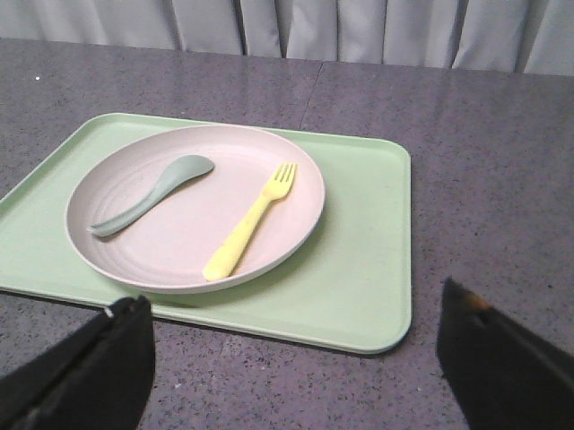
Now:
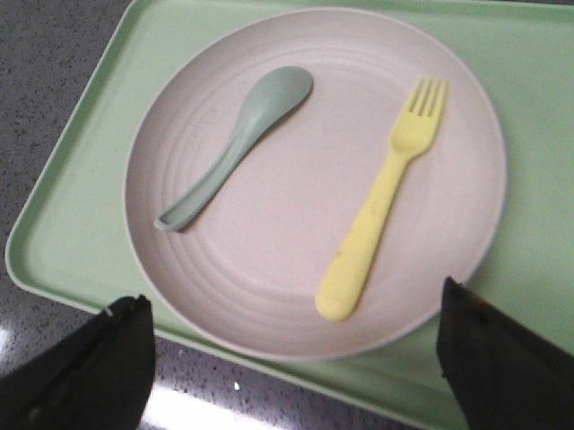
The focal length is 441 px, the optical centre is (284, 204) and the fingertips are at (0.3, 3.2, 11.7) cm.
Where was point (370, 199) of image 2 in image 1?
[246, 216]
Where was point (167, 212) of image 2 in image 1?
[97, 225]
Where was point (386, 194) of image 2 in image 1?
[256, 214]
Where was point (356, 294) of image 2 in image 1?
[232, 264]
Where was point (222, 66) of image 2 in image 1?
[151, 153]
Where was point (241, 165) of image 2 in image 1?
[158, 205]
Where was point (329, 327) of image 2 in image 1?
[211, 283]
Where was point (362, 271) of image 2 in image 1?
[238, 252]
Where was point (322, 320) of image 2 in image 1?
[206, 281]
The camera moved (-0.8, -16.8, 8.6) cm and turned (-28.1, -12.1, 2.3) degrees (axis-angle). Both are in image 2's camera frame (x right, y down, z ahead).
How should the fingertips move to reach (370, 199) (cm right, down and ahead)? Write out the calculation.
Match in image 1: (246, 216)
Lens distortion: small
With the camera's turn undone = (246, 216) rotated by (28.1, 12.1, -2.3) degrees = (338, -18)
Disparity in y = -18 - 199 = -217 px
Pixels from centre = -18 - 204 = -222 px
Depth = (focal length * move down - pixels from centre * move ahead) / disparity = (441 * (-16.8) - (-222) * 8.6) / (-217) = (-7408.8 - (-1909.2)) / (-217) = -5499.6 / (-217) = 25.3 cm
Right of the camera = (x - centre x) * depth / focal length = (370 - 284) * 25.3 / 441 = 4.9 cm
Down from the camera = (y - centre y) * depth / focal length = (199 - 204) * 25.3 / 441 = -0.3 cm
Offset = (right, down, depth) - fingertips = (4.9, -0.3, 25.3) - (0.3, 3.2, 11.7) = (4.6, -3.5, 13.6) cm
Is that point where the fingertips would close? no
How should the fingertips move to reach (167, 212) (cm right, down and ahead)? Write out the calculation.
Match in image 1: (97, 225)
Lens distortion: small
With the camera's turn undone = (97, 225) rotated by (28.1, 12.1, -2.3) degrees = (185, 7)
Disparity in y = 7 - 212 = -205 px
Pixels from centre = 7 - 204 = -197 px
Depth = (focal length * move down - pixels from centre * move ahead) / disparity = (441 * (-16.8) - (-197) * 8.6) / (-205) = (-7408.8 - (-1694.2)) / (-205) = -5714.6 / (-205) = 27.9 cm
Right of the camera = (x - centre x) * depth / focal length = (167 - 284) * 27.9 / 441 = -7.4 cm
Down from the camera = (y - centre y) * depth / focal length = (212 - 204) * 27.9 / 441 = 0.5 cm
Offset = (right, down, depth) - fingertips = (-7.4, 0.5, 27.9) - (0.3, 3.2, 11.7) = (-7.7, -2.7, 16.2) cm
Is that point where the fingertips would close? no
